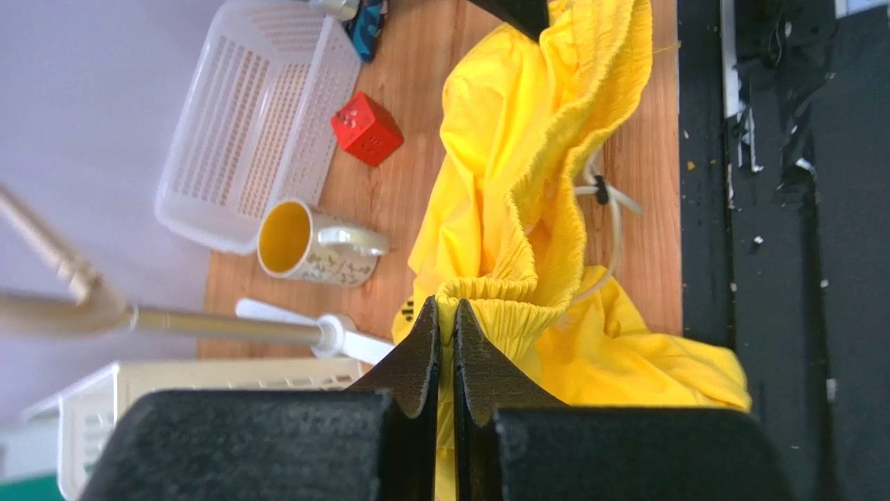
The true width of the red cube is 8 centimetres.
distance from the mug at (320,249) to the yellow cloth at (641,364) is roughly 33 centimetres
The length of the mug is about 14 centimetres.
The yellow cloth appears at a camera distance of 37 centimetres.
The true width of the mug is 8 centimetres.
